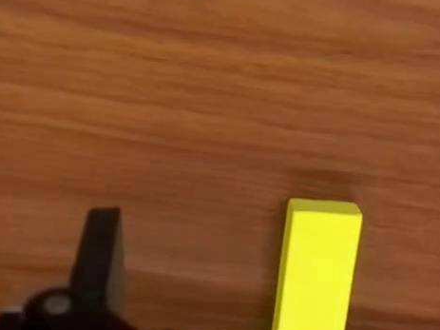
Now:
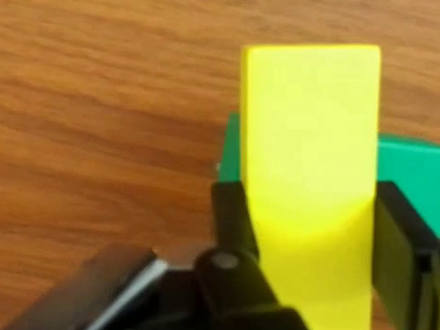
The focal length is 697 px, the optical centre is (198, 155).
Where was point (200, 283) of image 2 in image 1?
on the gripper
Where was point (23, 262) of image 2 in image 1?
[377, 86]
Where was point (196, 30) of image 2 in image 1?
out of view
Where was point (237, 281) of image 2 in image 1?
on the gripper
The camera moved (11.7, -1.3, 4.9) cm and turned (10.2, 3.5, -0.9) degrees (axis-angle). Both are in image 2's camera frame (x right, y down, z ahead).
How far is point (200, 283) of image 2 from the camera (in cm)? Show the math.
Match in image 1: it moves with the camera, so can't triangulate
Estimated depth ≈ 12.0 cm
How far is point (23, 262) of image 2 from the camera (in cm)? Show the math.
Match in image 1: (377, 86)
Lens distortion: small
Without the rotation = (377, 86) rotated by (-10.2, -3.5, 0.9) degrees = (332, 213)
Shift in x = 332 - 23 = 309 px
Pixels from centre = 332 - 198 = 134 px
Depth = (focal length * move right - pixels from centre * move ahead) / shift = (697 * 11.7 - 134 * 4.9) / 309 = (8154.9 - 656.6) / 309 = 7498.3 / 309 = 24.3 cm
